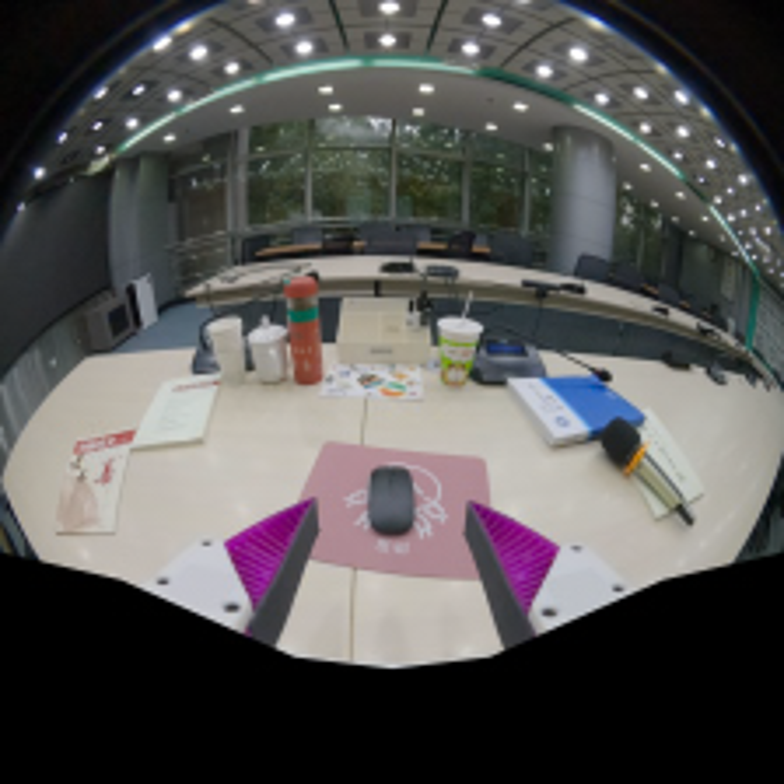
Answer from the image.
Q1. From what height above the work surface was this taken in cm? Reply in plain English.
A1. The camera is at 34cm.

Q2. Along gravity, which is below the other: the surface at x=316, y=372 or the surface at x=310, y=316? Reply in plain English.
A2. It's the surface at x=316, y=372.

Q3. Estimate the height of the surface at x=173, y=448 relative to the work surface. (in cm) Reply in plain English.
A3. It's 0cm up.

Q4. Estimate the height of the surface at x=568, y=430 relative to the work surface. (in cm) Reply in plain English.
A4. It's 3cm up.

